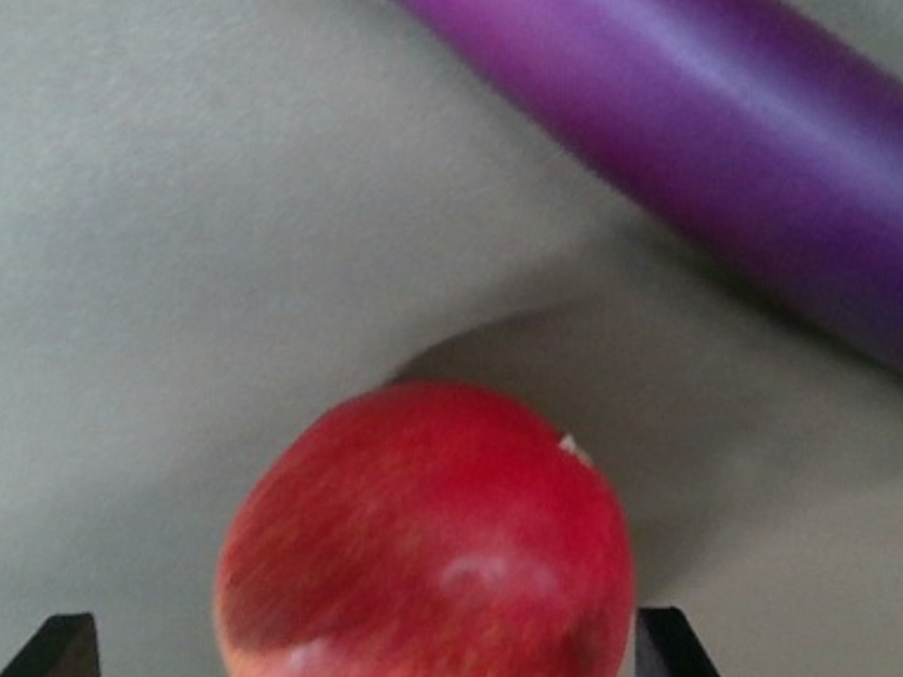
Prompt: To move the eggplant toward the frame edge it is already nearest, should the wrist yaw right or left?
Response: left

Prompt: Which direction, left or right, do you sweep the eggplant to get it closer to the gripper, as the camera sees it?
Response: left

